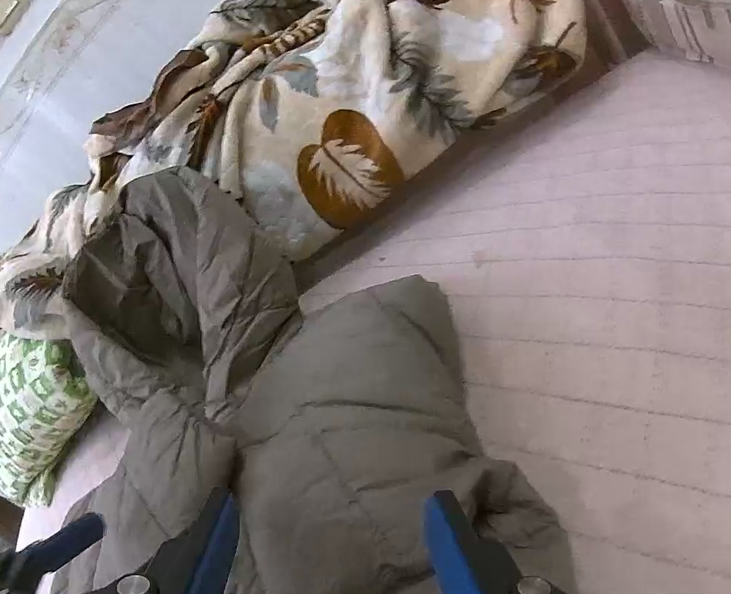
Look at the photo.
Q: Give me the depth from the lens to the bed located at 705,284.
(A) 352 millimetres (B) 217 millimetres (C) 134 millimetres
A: (B)
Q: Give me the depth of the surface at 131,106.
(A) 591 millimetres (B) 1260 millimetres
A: (A)
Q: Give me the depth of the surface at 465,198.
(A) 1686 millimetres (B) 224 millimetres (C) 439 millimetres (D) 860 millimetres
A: (C)
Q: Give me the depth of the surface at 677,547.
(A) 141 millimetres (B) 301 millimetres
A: (A)
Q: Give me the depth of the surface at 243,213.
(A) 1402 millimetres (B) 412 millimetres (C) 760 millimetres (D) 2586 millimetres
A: (B)
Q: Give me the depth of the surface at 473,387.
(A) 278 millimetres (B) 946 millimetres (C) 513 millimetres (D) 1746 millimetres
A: (A)
